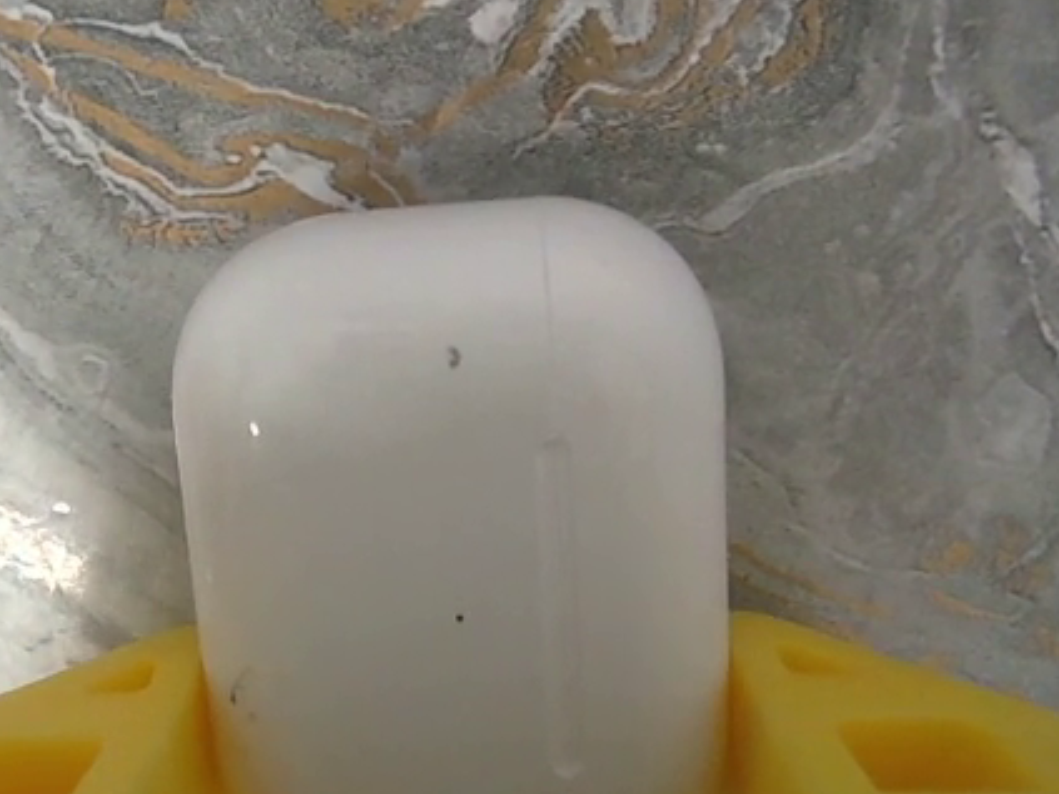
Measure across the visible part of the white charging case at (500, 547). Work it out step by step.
Real span ≈ 4.3 cm
Edge pixels: (190, 555), (723, 542)
Span in pixels = sqrt((723 - 190)^2 + (555 - 542)^2) = 533 px
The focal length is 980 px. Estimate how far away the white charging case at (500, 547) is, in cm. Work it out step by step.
Depth = focal length * real span / span in pixels = 980 * 4.3 / 533 = 7.9 cm
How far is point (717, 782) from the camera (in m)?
0.08
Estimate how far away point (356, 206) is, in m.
0.09
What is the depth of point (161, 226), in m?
0.09
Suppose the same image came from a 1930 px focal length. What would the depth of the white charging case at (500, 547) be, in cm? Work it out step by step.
Depth = focal length * real span / span in pixels = 1930 * 4.3 / 533 = 15.6 cm
